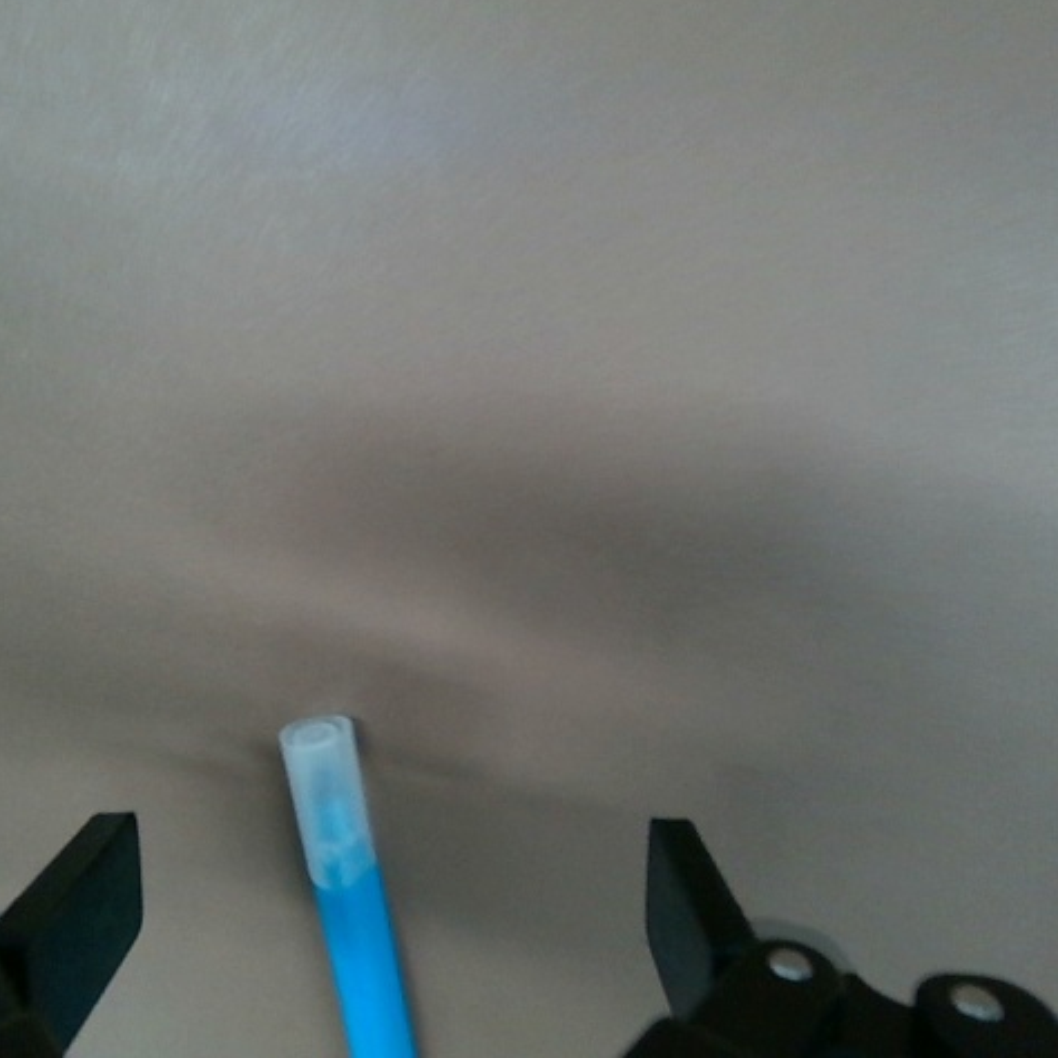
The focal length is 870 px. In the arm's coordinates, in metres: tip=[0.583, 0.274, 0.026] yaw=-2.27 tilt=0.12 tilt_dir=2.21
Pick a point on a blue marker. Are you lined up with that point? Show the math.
Blue marker: at (318, 746)
Going straight down, the gripper lands at: (414, 760)
Offset right in the image ≈ -0.020 m
Offset up in the image ≈ 0.007 m
Image right, in the arm's axes = (cos(yaw), sin(yaw)) = (cos(-2.27), sin(-2.27)) = (-0.644, -0.765)
Image up, in the arm's axes = (-sin(yaw), cos(yaw)) = (0.765, -0.644)
Move = offset right × image right + offset up × image up = -0.020 × (-0.644, -0.765) + 0.007 × (0.765, -0.644) = (0.018, 0.011) m
New position = tip + move = (0.583, 0.274) + (0.018, 0.011) = (0.601, 0.285) m
Distance to move = √(0.018² + 0.011²) = 0.021 m
Lined up (within 0.02 m)? 0.021 ≥ 0.02, so no
